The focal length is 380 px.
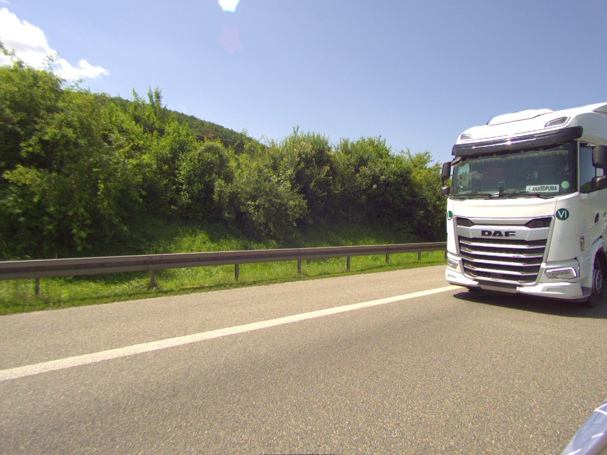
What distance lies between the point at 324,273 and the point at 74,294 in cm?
599

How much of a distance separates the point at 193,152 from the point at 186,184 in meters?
1.25

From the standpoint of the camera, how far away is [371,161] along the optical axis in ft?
62.3

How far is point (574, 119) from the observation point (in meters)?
6.47

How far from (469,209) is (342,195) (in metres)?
11.2

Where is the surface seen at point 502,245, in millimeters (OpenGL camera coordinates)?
(3877, -335, -7342)

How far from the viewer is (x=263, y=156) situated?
16.3 meters

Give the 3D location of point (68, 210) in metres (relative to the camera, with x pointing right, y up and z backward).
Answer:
(-5.46, 0.38, -8.78)

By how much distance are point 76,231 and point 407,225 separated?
16.3 m

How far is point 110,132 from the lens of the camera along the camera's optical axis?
36.7ft

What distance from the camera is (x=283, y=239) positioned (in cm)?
1444

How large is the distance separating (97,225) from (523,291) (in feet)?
34.2

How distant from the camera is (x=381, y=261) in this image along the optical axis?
13.0 m

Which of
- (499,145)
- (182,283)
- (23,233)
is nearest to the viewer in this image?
(499,145)

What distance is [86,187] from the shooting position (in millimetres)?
9411

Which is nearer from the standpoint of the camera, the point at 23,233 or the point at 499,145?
the point at 499,145

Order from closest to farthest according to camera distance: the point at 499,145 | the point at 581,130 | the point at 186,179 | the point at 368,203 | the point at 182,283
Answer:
the point at 581,130 → the point at 499,145 → the point at 182,283 → the point at 186,179 → the point at 368,203

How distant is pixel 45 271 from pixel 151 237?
502 centimetres

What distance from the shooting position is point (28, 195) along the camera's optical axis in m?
8.95

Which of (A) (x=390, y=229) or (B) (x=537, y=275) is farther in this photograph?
(A) (x=390, y=229)

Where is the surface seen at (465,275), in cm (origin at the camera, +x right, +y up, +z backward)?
(328, -93, -760)

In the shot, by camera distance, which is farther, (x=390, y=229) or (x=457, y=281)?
(x=390, y=229)

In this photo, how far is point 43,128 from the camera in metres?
8.98
